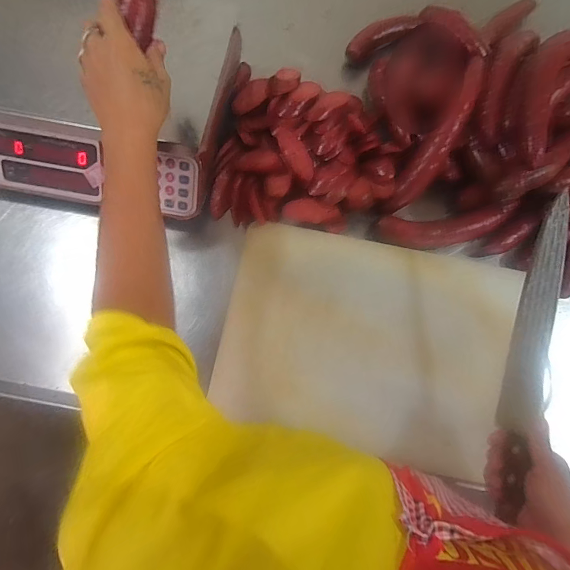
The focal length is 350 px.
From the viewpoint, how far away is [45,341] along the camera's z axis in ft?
1.585

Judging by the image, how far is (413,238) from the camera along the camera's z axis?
0.510 metres

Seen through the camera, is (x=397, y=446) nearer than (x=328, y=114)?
Yes

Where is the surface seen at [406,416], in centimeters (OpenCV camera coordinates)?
(15.6, 17.0, 44.7)

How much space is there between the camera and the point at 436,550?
0.213 meters

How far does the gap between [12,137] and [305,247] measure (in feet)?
1.407

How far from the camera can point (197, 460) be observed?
0.208m

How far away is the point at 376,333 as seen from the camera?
485 millimetres

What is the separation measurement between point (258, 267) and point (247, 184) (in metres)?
0.131

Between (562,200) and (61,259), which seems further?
(61,259)

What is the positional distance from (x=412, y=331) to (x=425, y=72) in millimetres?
411

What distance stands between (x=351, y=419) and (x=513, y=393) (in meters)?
0.189

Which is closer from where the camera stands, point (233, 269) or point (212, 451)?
point (212, 451)

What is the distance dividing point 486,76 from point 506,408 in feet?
1.508

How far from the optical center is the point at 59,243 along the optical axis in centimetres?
52.1

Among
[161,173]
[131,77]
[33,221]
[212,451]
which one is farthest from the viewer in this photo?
[33,221]

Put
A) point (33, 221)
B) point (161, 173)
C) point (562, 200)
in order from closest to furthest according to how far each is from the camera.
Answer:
1. point (562, 200)
2. point (161, 173)
3. point (33, 221)

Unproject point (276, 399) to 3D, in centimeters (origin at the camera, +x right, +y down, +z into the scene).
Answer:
(-1.1, 14.6, 44.1)

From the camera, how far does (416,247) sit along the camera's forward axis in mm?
511

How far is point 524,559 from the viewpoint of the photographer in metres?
0.241

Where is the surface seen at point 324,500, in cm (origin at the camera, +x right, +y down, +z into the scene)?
(2.5, 14.0, 22.5)

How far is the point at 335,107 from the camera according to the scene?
0.503 meters

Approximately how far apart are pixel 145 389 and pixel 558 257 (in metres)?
0.451
